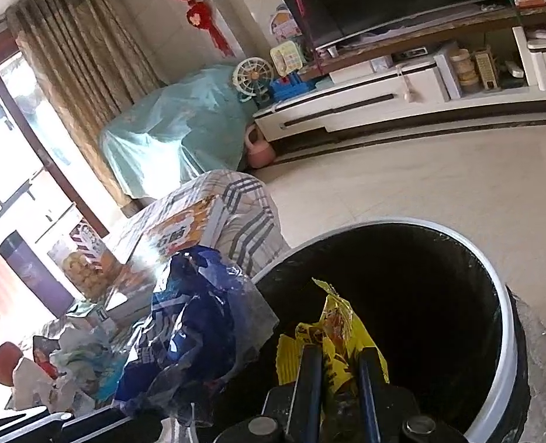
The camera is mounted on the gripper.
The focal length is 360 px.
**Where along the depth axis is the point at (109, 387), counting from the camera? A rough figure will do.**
about 0.3 m

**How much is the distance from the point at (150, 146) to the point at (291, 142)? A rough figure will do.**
about 0.9 m

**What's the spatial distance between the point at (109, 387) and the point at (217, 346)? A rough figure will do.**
about 0.2 m

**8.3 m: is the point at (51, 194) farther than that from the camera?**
no

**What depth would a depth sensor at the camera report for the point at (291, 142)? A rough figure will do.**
about 2.1 m

